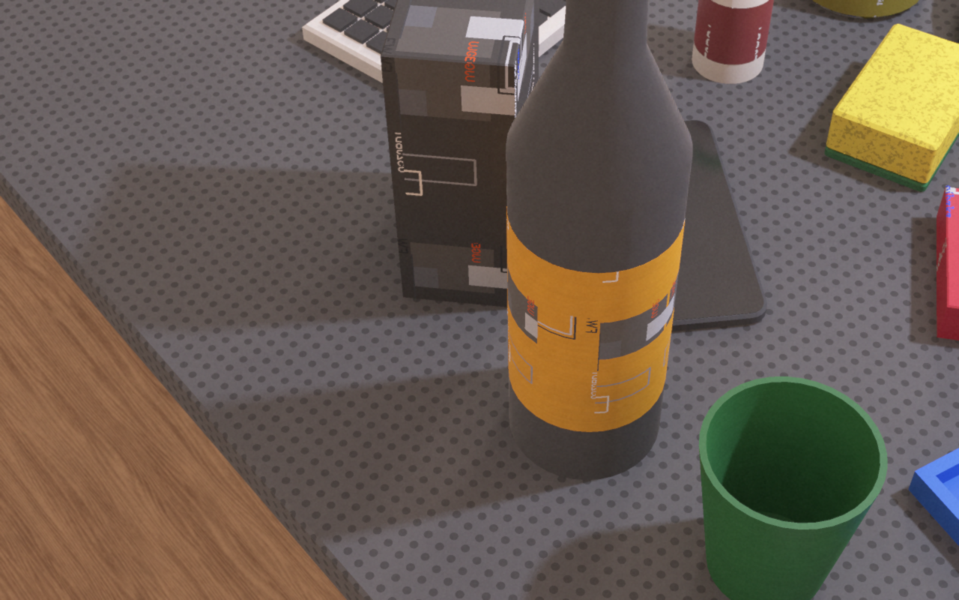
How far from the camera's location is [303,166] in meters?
0.848

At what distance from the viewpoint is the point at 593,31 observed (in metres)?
0.521

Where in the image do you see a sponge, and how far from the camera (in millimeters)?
[900,109], 817 millimeters

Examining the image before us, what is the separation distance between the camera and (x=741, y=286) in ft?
2.516

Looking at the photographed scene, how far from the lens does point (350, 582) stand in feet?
2.184

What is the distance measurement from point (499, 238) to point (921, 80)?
0.934 feet

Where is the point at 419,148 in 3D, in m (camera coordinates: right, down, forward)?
(-0.029, -0.073, 0.692)

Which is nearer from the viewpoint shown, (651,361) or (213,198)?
(651,361)

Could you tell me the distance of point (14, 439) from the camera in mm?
1891

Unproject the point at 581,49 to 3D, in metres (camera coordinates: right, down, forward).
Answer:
(0.038, -0.093, 0.530)

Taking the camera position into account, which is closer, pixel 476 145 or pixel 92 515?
pixel 476 145

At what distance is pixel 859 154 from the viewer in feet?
2.717

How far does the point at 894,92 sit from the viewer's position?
0.827 m

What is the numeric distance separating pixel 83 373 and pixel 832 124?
4.512 ft

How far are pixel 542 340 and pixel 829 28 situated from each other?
1.322 ft

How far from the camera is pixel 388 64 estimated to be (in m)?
0.655

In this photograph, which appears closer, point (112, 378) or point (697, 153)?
point (697, 153)

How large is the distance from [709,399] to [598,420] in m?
0.092
